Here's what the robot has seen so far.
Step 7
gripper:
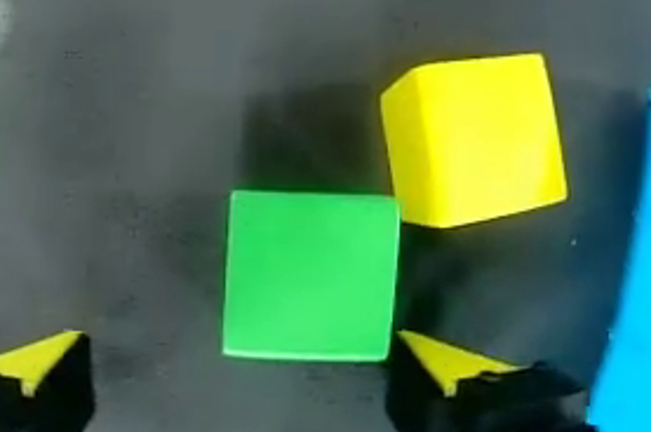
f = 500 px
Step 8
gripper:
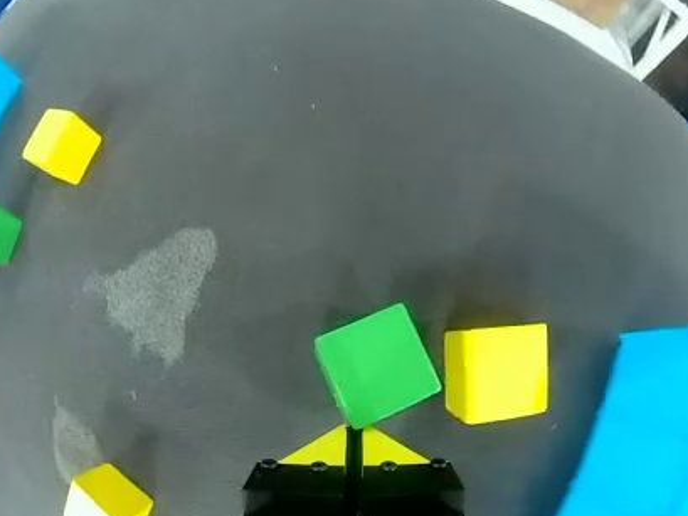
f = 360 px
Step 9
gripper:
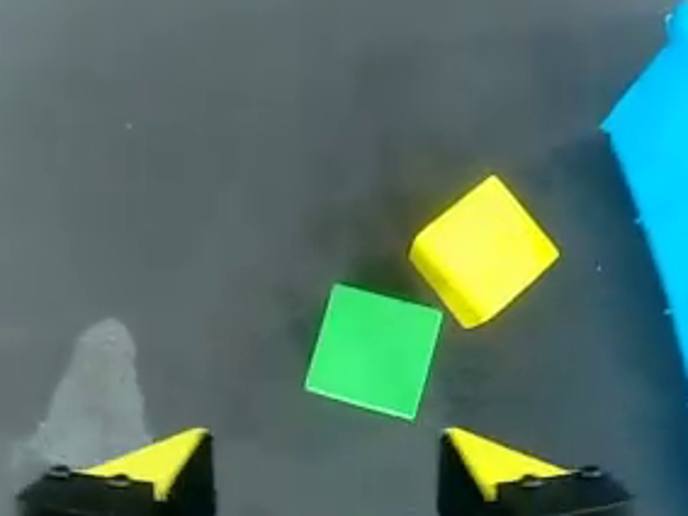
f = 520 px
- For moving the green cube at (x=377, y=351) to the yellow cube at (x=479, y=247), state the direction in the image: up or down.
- up
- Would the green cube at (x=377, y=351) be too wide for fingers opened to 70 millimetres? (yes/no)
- no
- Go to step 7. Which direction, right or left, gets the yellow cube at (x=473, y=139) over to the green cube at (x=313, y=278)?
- left
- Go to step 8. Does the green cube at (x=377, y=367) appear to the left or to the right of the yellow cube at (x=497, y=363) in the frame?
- left
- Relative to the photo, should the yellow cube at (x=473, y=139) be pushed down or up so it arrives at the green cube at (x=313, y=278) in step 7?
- down
